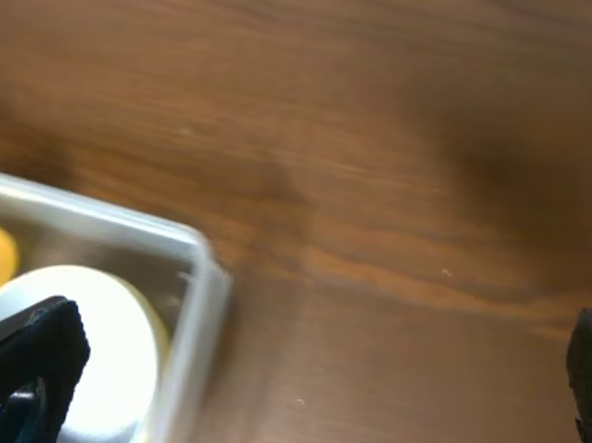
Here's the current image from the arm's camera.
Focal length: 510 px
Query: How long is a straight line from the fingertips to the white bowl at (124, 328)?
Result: 25.8 cm.
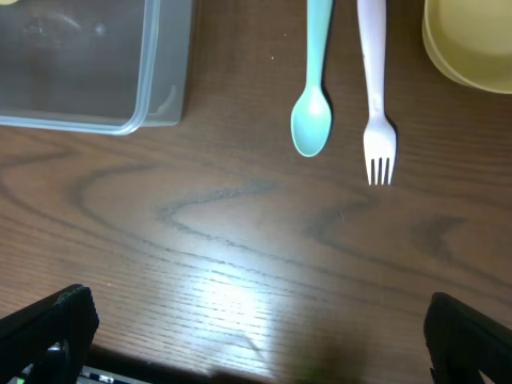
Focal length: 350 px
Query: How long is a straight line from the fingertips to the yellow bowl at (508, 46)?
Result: 29.7 cm.
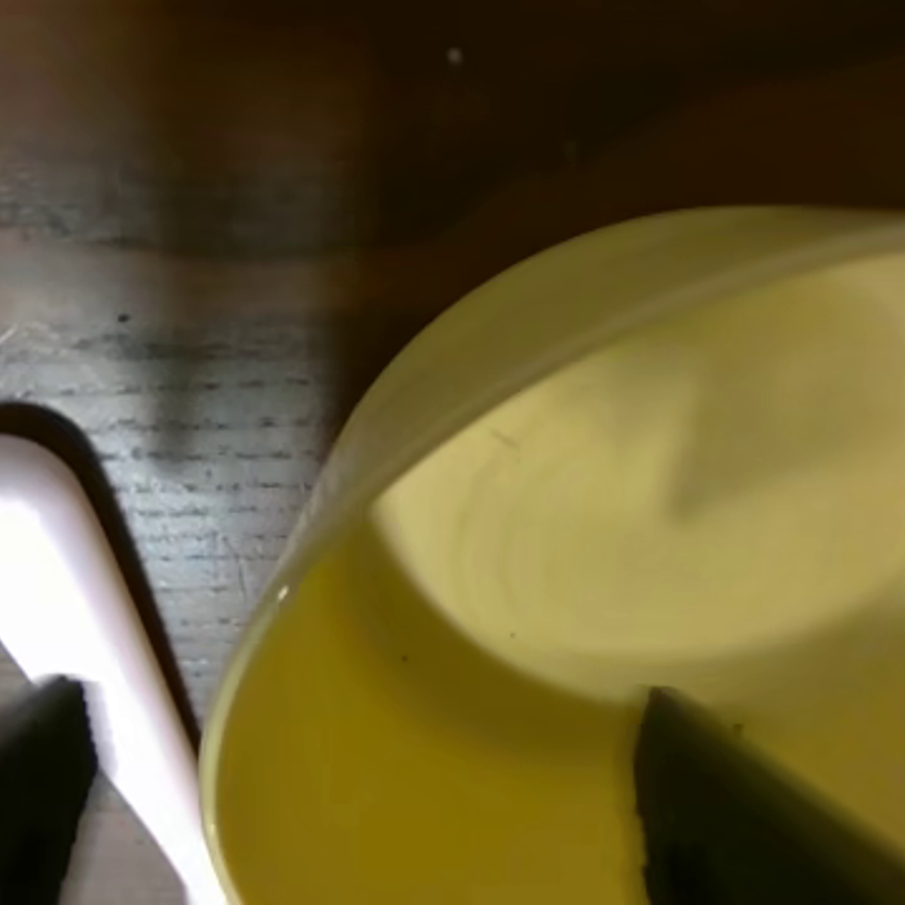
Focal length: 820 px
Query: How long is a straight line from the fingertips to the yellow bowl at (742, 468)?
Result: 6.7 cm.
